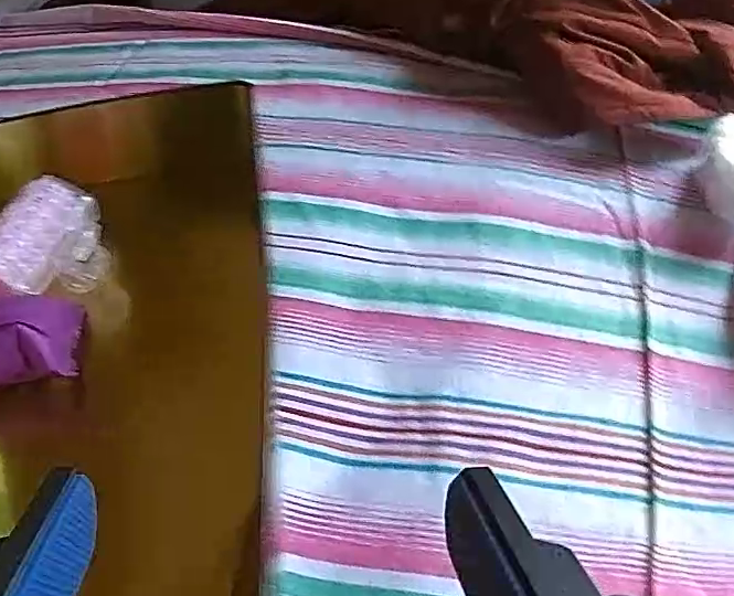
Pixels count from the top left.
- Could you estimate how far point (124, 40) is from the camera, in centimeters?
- About 48.0 cm
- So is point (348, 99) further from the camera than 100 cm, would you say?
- No
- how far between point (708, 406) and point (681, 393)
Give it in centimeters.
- About 1.3 cm
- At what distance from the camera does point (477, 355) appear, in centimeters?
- About 27.4 cm
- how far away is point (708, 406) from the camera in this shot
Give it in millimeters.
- About 253 mm
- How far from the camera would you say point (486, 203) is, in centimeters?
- About 33.7 cm
